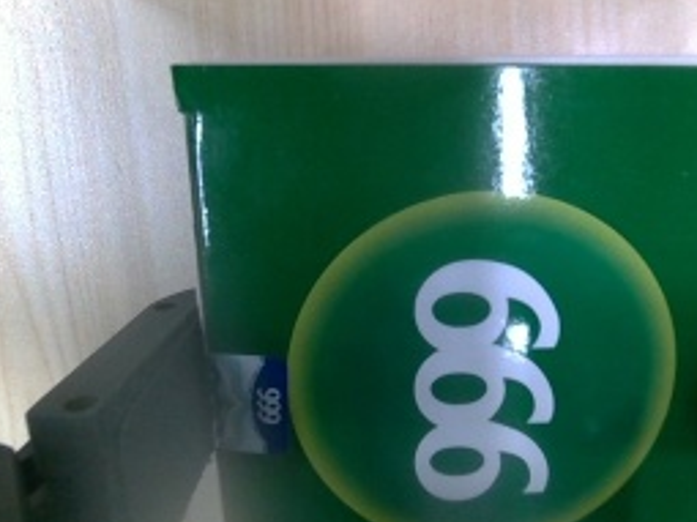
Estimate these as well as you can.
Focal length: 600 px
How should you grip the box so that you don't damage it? Gently by its sides, without crushing it.
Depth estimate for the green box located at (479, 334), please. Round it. 3 inches
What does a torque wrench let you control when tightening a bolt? How much turning force is applied
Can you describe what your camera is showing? A glossy green box with a yellow-edged circle and three large pale digits sits on a light wood-grain surface, with a dark grey gripper finger at the left.
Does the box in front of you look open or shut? The box looks shut.
